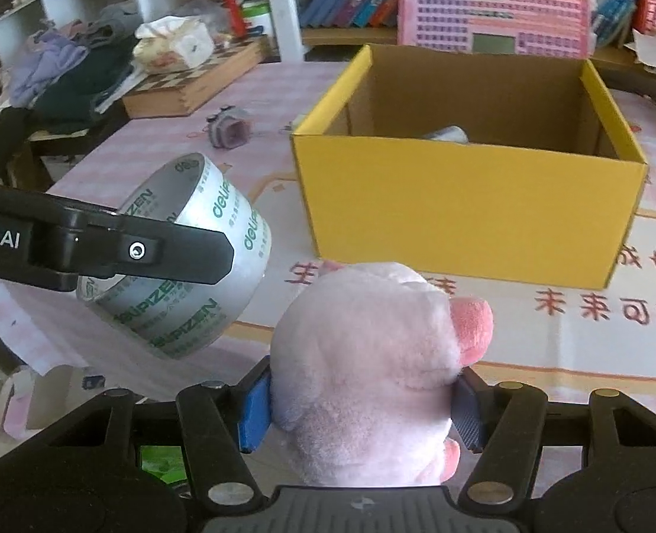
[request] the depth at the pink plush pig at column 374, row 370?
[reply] approximately 11.2 cm
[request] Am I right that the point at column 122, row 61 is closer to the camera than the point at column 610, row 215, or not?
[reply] no
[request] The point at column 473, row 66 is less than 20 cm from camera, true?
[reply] no
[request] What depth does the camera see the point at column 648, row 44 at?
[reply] approximately 49.1 cm
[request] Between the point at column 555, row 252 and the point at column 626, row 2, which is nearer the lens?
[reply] the point at column 555, row 252
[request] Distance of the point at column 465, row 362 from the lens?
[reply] approximately 11.6 cm
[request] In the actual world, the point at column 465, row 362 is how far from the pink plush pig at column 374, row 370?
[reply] approximately 2.6 cm
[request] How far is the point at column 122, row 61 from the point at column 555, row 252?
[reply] approximately 82.2 cm
